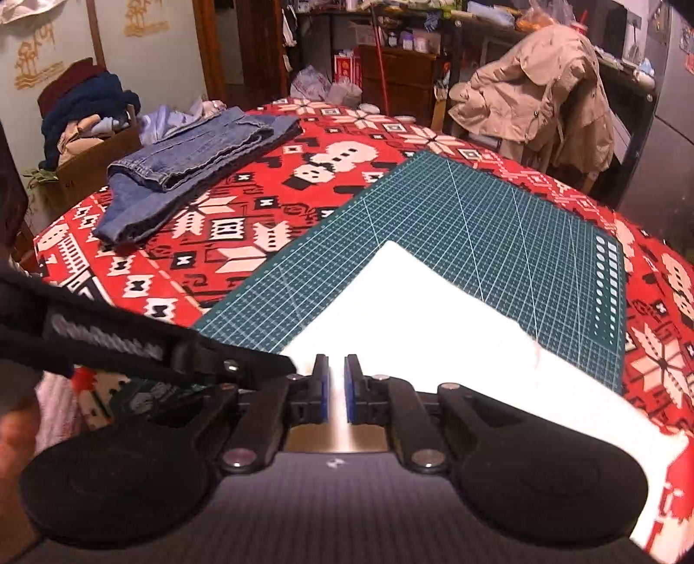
- How far away does the beige jacket located at (533, 95) sit from the point where this was shot?
- 27.1 inches
- Pick the nearer of the white cloth located at (433, 313) and the green cutting mat located at (477, 216).
- The white cloth
- Work out how far the red patterned tablecloth located at (260, 208) is from the camera's viewpoint.
- 12.5 inches
- What's the camera's distance to the spot at (410, 261)?
- 8.4 inches
- Judging by depth only, is the spot at (595, 272) nearer to the viewer than the spot at (484, 112)? Reply YES or NO.
- YES
- checking depth order, the spot at (399, 89) or the spot at (401, 233) nearer the camera?
- The spot at (401, 233)
